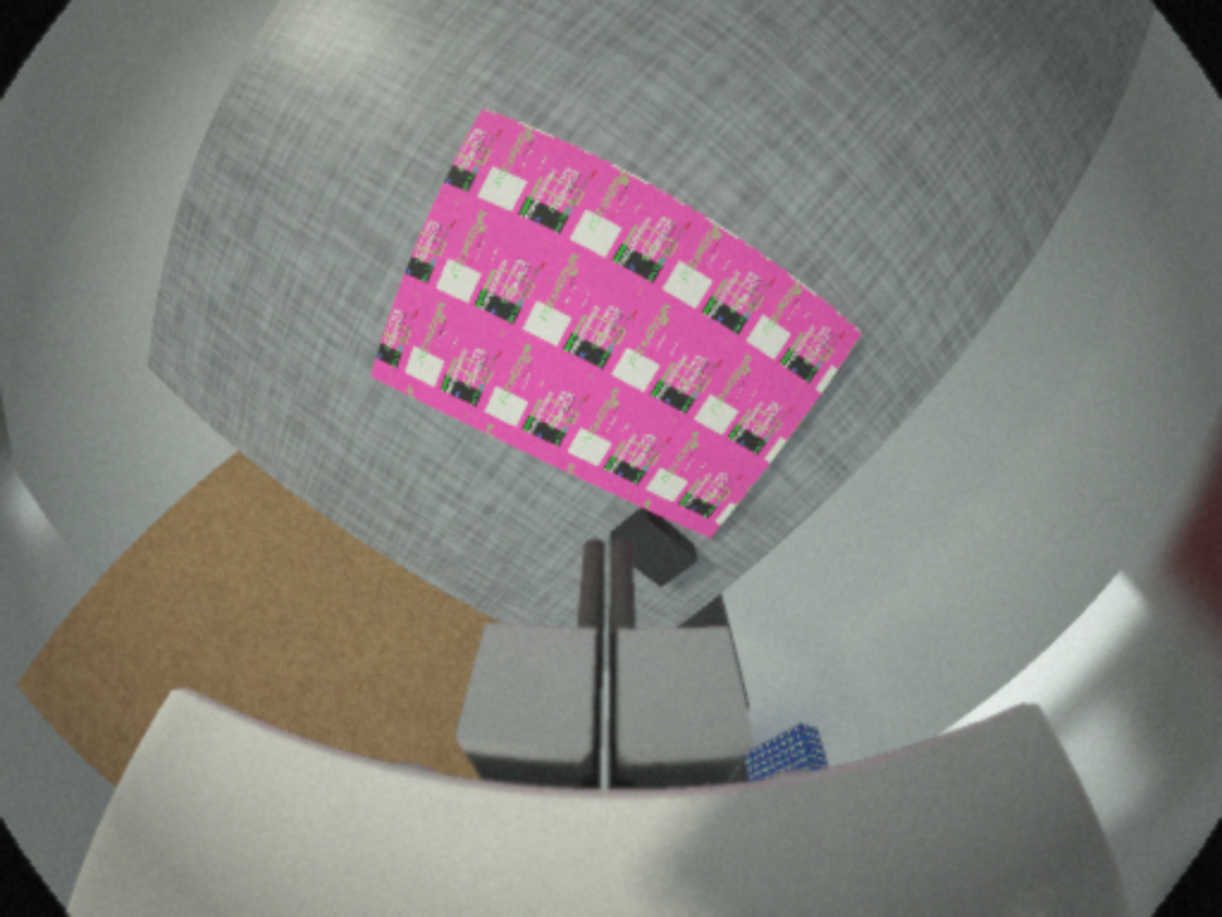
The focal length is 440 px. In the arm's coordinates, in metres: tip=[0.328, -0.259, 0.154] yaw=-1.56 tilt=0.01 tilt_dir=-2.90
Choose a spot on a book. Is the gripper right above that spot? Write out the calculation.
Book: pixel (605, 325)
Going straight down, the gripper lands at: (610, 348)
Error right in the image ≈ -0.003 m
Error up in the image ≈ 0.013 m
Image right, in the arm's axes = (cos(yaw), sin(yaw)) = (cos(-1.56), sin(-1.56)) = (0.011, -1.000)
Image up, in the arm's axes = (-sin(yaw), cos(yaw)) = (1.000, 0.011)
Move = error right · image right + error up · image up = -0.003 · (0.011, -1.000) + 0.013 · (1.000, 0.011) = (0.013, 0.003) m
New position = tip + move = (0.328, -0.259) + (0.013, 0.003) = (0.341, -0.256) m
Distance to move = √(0.013² + 0.003²) = 0.013 m
Lined up (within 0.02 m)? 0.013 < 0.02, so yes
